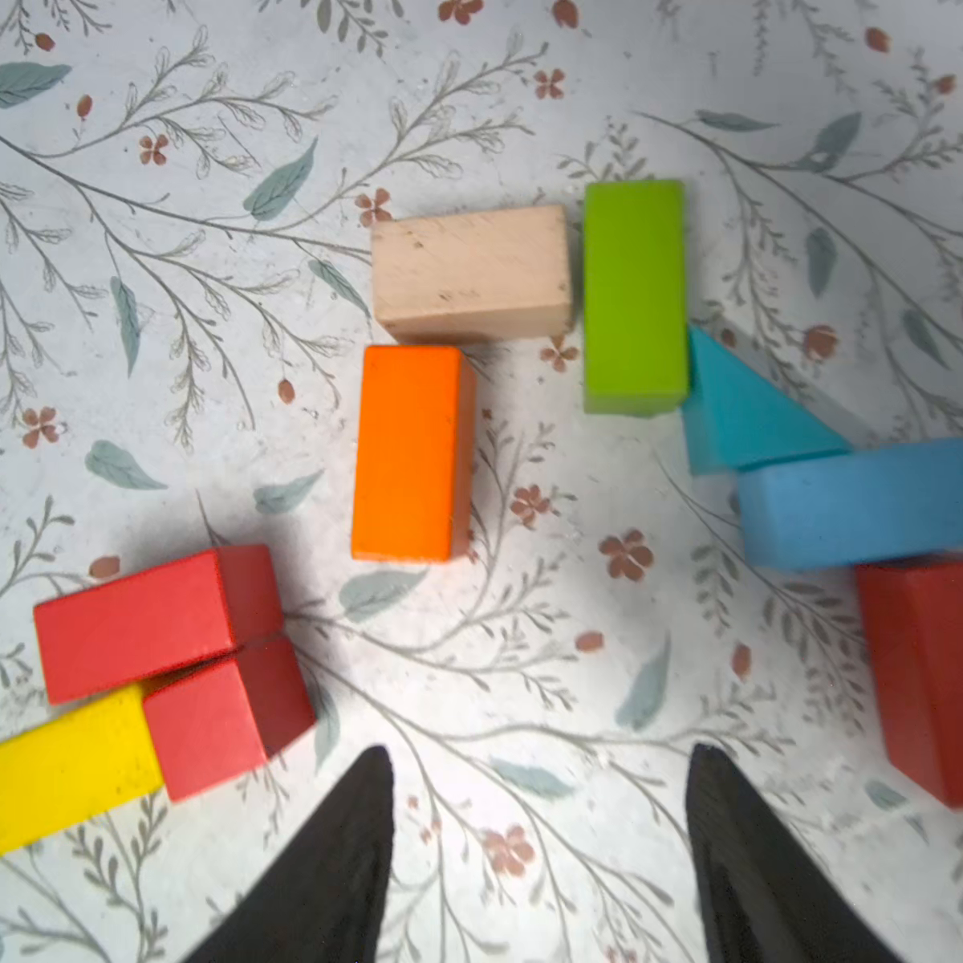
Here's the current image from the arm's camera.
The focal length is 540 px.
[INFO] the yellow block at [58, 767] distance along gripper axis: 0.038 metres
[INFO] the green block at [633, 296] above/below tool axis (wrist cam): 0.060 metres up
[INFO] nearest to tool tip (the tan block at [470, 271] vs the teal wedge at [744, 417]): The teal wedge
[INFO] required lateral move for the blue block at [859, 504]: Right
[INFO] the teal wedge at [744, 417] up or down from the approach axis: Up
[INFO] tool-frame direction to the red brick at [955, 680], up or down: Down
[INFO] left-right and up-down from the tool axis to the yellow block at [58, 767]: 0.139 metres left; 0.051 metres down
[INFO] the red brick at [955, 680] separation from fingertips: 0.120 metres
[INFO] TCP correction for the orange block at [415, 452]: 0.039 metres left; 0.023 metres up
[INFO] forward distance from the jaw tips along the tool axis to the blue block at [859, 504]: 0.069 metres
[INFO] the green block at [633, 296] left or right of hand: Right
